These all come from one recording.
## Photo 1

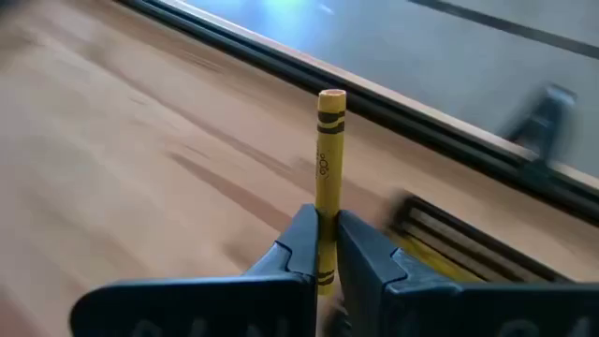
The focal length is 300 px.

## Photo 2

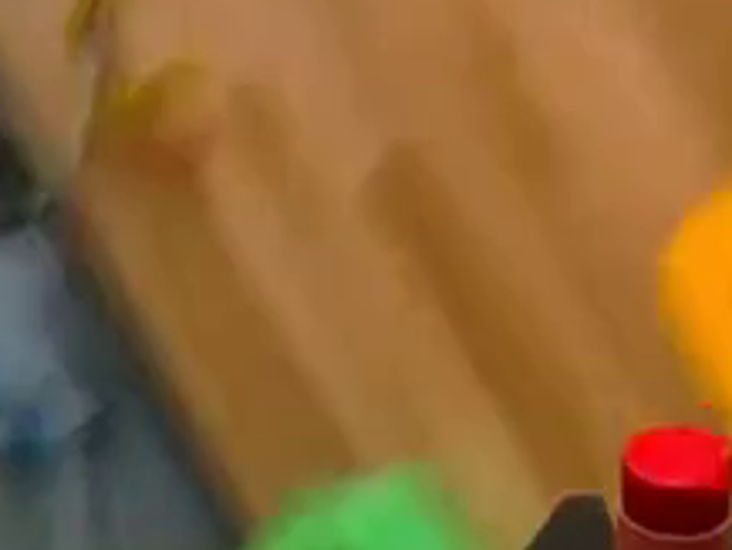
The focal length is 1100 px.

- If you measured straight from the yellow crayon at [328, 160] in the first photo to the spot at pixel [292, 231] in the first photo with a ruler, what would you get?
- 0.026 metres.
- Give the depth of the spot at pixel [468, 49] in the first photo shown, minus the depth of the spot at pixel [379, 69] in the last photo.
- 1.032 metres.
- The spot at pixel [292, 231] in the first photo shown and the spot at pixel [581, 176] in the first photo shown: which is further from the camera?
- The spot at pixel [581, 176] in the first photo shown.
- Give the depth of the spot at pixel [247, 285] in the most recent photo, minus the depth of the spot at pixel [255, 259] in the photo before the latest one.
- 0.223 metres.
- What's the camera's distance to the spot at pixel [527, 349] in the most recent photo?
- 0.372 metres.
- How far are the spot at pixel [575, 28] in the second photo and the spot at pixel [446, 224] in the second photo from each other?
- 0.089 metres.
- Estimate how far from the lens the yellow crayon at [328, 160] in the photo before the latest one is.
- 0.096 metres.
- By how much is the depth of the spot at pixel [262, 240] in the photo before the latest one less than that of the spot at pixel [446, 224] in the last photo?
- 0.119 metres.
